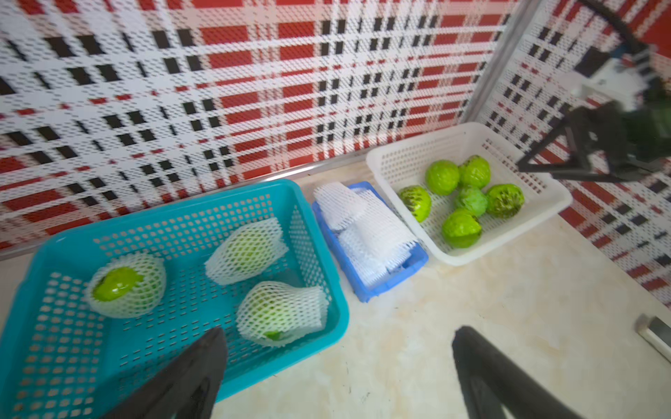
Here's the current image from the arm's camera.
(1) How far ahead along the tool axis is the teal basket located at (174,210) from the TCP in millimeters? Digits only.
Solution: 255
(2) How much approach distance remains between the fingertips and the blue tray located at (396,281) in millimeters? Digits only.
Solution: 220
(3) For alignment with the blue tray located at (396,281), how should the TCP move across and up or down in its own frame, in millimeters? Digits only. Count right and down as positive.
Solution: [+90, +178]
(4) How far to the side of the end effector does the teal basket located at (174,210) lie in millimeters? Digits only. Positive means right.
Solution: -251
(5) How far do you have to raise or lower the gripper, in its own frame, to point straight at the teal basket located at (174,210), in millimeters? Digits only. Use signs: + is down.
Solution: +79
